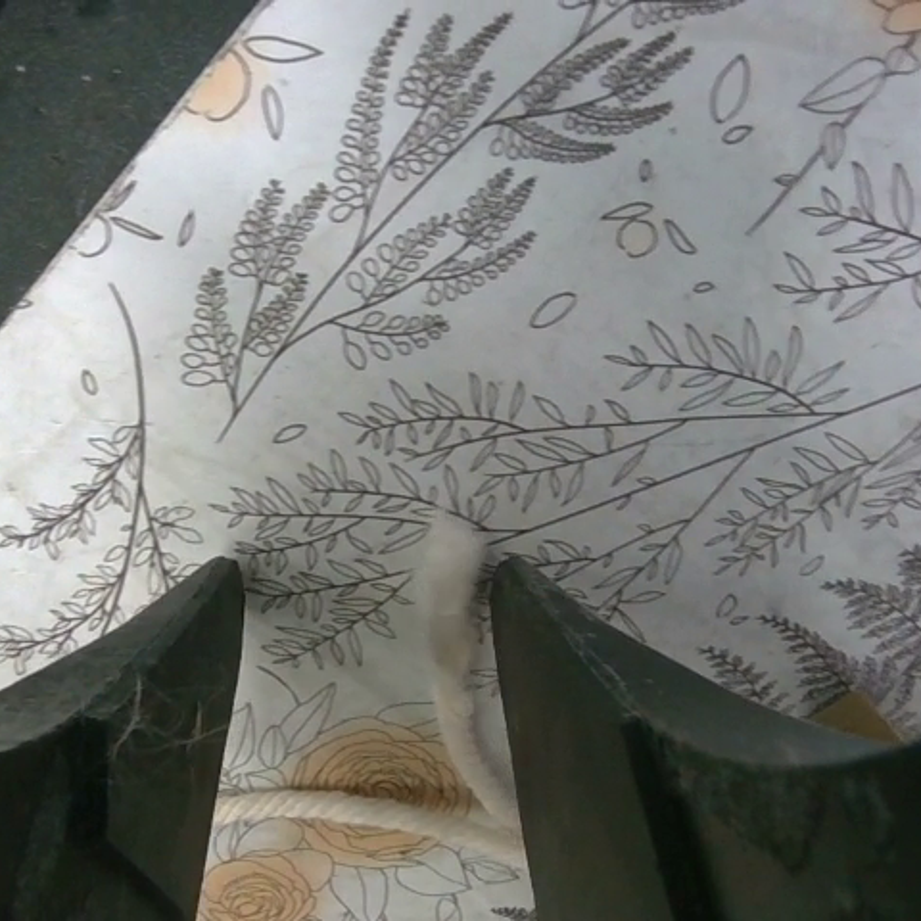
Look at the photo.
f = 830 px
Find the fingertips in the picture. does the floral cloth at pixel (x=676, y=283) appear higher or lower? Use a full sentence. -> The floral cloth at pixel (x=676, y=283) is higher in the picture.
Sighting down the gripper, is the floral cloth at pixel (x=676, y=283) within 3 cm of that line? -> no
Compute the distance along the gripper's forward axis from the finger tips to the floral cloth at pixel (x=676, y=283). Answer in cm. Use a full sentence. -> Ignoring sideways offset, the floral cloth at pixel (x=676, y=283) is ahead of the fingertips along the gripper's pointing direction by 2.5 cm.
